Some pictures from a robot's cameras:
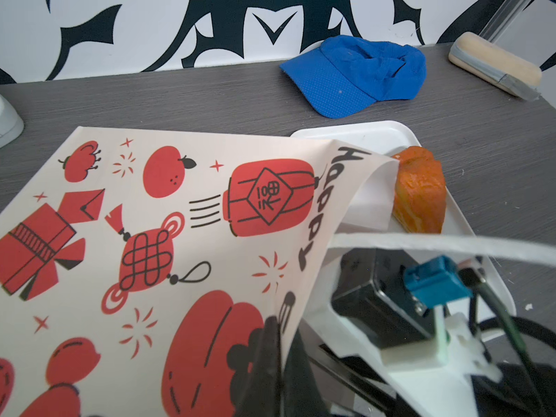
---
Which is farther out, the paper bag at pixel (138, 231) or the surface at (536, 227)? surface at (536, 227)
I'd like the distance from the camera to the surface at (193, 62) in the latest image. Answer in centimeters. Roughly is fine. 43
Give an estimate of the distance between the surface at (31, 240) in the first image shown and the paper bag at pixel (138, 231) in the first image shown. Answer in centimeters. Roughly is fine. 9
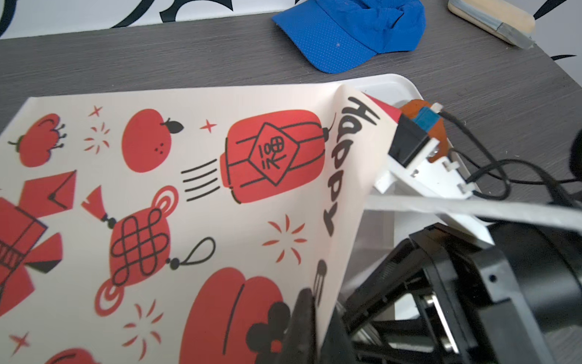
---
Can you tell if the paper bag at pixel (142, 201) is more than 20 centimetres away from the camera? no
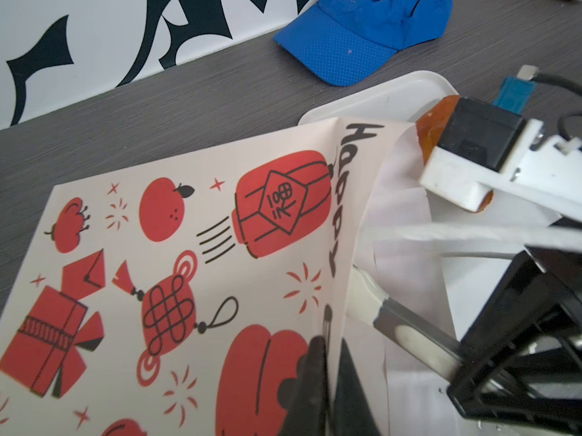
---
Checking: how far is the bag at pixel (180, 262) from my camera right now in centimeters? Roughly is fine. 18
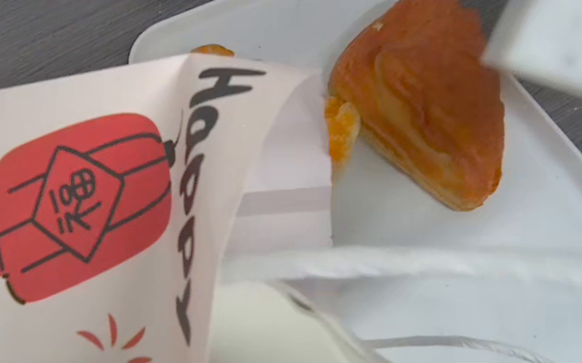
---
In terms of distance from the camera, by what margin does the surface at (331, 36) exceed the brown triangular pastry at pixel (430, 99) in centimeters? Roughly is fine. 6
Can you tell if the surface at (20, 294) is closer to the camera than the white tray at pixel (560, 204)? yes
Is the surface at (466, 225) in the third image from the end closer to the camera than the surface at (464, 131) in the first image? yes
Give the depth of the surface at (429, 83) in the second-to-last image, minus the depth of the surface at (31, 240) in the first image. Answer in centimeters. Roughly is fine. 17
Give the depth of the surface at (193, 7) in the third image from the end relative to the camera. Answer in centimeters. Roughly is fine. 42
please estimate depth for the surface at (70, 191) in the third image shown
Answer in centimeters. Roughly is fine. 25
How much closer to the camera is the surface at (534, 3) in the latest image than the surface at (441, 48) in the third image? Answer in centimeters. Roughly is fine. 29
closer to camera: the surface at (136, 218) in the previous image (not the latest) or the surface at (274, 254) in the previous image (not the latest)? surface at (274, 254) in the previous image (not the latest)
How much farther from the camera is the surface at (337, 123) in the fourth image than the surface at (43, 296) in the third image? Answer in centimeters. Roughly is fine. 6
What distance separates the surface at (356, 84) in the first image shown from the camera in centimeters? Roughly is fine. 39
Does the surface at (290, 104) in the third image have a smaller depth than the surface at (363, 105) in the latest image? no
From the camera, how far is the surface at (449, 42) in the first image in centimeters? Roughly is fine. 58
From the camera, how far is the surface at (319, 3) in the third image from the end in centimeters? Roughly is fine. 39
